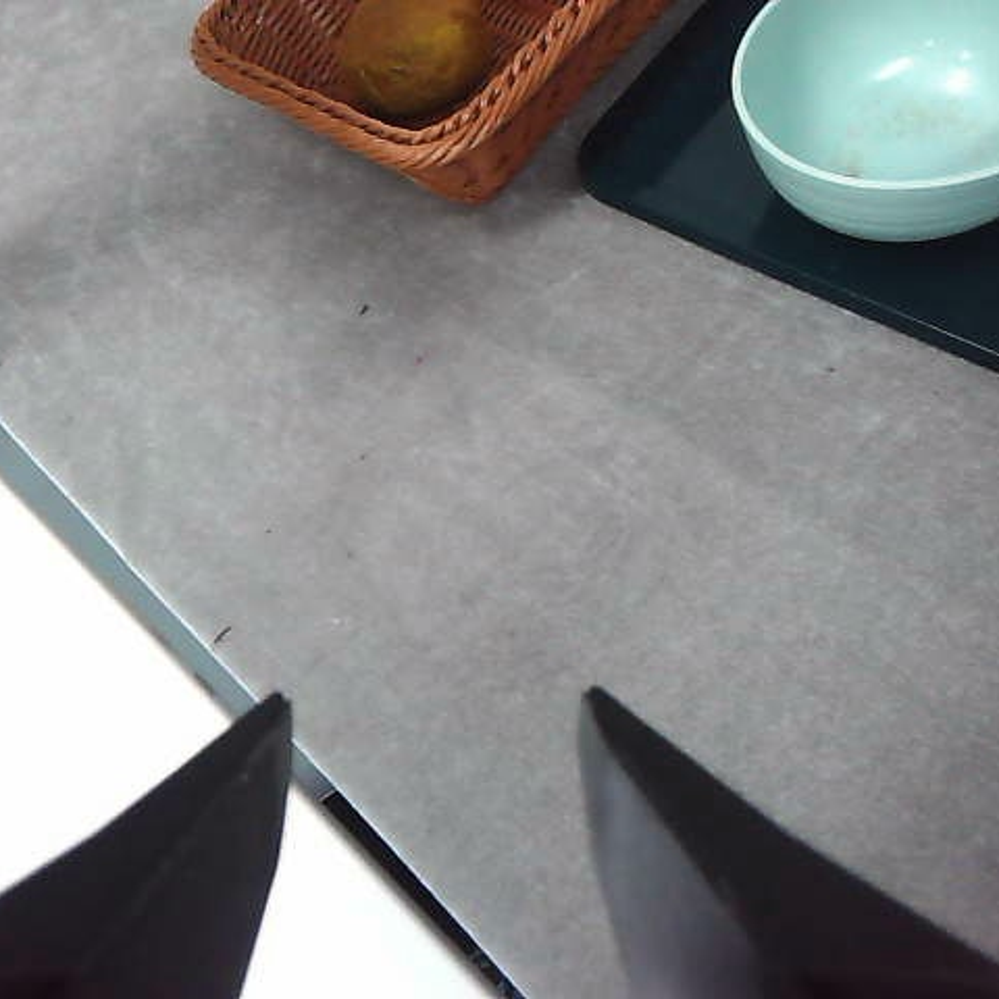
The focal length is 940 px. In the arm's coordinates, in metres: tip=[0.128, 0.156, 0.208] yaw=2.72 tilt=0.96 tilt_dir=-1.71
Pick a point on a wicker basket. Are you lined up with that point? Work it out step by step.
Wicker basket: pixel (465, 142)
Where the gripper would land if lowered vertically: (670, 910)
Error right in the image: about -0.036 m
Error up in the image: about 0.270 m
Image right, in the arm's axes = (cos(yaw), sin(yaw)) = (cos(2.72), sin(2.72)) = (-0.912, 0.409)
Image up, in the arm's axes = (-sin(yaw), cos(yaw)) = (-0.409, -0.912)
Move = error right * image right + error up * image up = -0.036 * (-0.912, 0.409) + 0.270 * (-0.409, -0.912) = (-0.078, -0.261) m
Goal = tip + move = (0.128, 0.156) + (-0.078, -0.261) = (0.050, -0.105) m
Length of the move = sqrt((-0.078)^2 + (-0.261)^2) = 0.272 m
Lined up (within 0.02 m)? 0.272 >= 0.02, so no
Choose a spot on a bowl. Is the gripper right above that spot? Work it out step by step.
Bowl: pixel (916, 117)
Where the gripper would land if lowered vertically: (670, 910)
Error right in the image: about 0.130 m
Error up in the image: about 0.277 m
Image right, in the arm's axes = (cos(yaw), sin(yaw)) = (cos(2.72), sin(2.72)) = (-0.912, 0.409)
Image up, in the arm's axes = (-sin(yaw), cos(yaw)) = (-0.409, -0.912)
Move = error right * image right + error up * image up = 0.130 * (-0.912, 0.409) + 0.277 * (-0.409, -0.912) = (-0.232, -0.199) m
Goal = tip + move = (0.128, 0.156) + (-0.232, -0.199) = (-0.104, -0.043) m
Length of the move = sqrt((-0.232)^2 + (-0.199)^2) = 0.306 m
Lined up (within 0.02 m)? 0.306 >= 0.02, so no
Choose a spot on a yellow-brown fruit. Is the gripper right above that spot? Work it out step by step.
Yellow-brown fruit: pixel (415, 48)
Where the gripper would land if lowered vertically: (670, 910)
Error right in the image: about -0.061 m
Error up in the image: about 0.353 m
Image right, in the arm's axes = (cos(yaw), sin(yaw)) = (cos(2.72), sin(2.72)) = (-0.912, 0.409)
Image up, in the arm's axes = (-sin(yaw), cos(yaw)) = (-0.409, -0.912)
Move = error right * image right + error up * image up = -0.061 * (-0.912, 0.409) + 0.353 * (-0.409, -0.912) = (-0.089, -0.347) m
Goal = tip + move = (0.128, 0.156) + (-0.089, -0.347) = (0.039, -0.191) m
Length of the move = sqrt((-0.089)^2 + (-0.347)^2) = 0.358 m
Lined up (within 0.02 m)? 0.358 >= 0.02, so no
